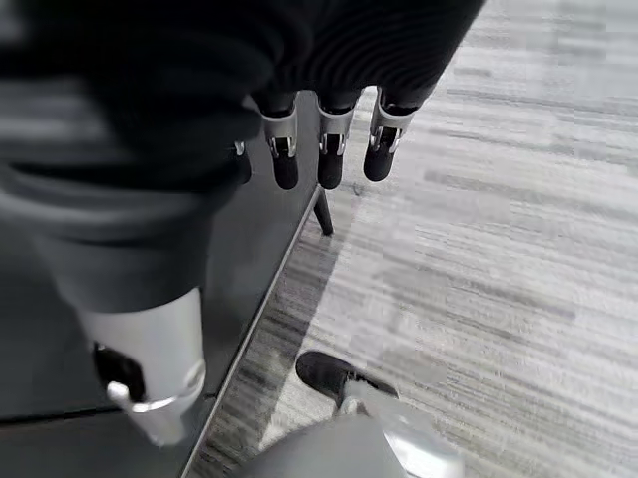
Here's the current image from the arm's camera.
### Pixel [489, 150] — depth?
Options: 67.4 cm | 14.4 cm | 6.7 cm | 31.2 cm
67.4 cm

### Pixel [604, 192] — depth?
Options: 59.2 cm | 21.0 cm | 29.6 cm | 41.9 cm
59.2 cm

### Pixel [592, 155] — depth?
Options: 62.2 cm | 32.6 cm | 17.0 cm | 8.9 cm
62.2 cm

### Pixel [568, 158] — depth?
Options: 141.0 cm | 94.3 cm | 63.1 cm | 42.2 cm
63.1 cm

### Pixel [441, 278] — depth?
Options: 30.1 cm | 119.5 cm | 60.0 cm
60.0 cm

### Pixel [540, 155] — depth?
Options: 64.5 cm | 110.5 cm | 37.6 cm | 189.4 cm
64.5 cm

